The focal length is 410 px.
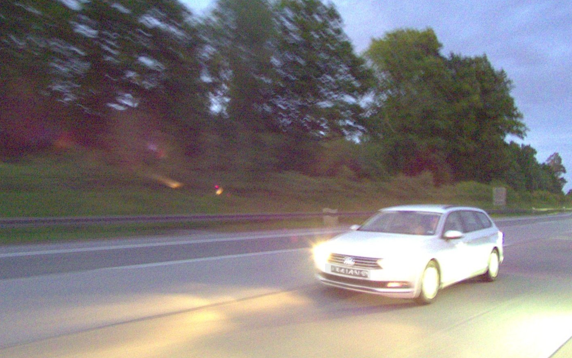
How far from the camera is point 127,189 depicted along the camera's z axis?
21275mm

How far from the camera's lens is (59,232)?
53.6 feet

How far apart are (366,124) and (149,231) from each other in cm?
3494

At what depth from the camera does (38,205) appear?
17198 mm

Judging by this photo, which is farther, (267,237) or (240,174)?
(240,174)

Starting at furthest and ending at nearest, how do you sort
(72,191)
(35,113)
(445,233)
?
(35,113) > (72,191) > (445,233)

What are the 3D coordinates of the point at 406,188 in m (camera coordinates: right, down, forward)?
(12.84, 1.03, 45.56)

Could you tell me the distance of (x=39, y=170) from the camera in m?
18.7

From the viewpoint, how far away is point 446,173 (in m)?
65.8

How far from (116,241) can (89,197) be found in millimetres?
6117

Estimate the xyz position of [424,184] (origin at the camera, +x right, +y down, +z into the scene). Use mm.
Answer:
(16897, 773, 52466)

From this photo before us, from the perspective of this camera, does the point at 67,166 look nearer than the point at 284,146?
Yes

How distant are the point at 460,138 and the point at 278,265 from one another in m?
66.4

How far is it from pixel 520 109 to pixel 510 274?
2951 inches

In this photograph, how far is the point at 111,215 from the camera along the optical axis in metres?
16.0

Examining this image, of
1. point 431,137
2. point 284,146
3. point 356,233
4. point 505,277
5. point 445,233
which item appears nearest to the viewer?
point 445,233

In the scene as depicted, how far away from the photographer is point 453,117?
232 ft

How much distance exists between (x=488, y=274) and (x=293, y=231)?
13.2m

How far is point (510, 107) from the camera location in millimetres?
75265

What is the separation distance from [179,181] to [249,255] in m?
14.5

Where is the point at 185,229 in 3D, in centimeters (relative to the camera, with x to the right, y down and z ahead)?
(-489, 235, 1917)

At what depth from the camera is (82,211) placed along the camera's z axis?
59.6ft
